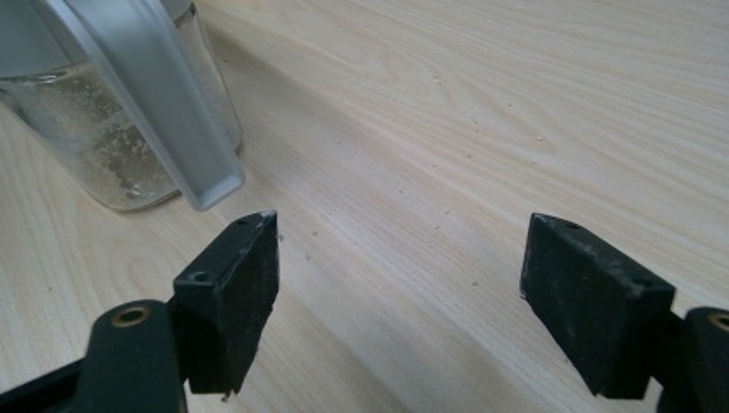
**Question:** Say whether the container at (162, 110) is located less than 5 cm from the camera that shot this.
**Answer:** No

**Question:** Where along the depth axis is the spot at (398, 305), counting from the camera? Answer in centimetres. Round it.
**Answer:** Roughly 13 cm

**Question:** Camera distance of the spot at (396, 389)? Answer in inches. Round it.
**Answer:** Roughly 5 in

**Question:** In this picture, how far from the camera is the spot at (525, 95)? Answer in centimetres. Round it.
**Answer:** Roughly 21 cm

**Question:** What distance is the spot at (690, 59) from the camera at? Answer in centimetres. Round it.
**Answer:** Roughly 22 cm

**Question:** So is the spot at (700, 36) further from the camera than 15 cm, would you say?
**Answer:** Yes

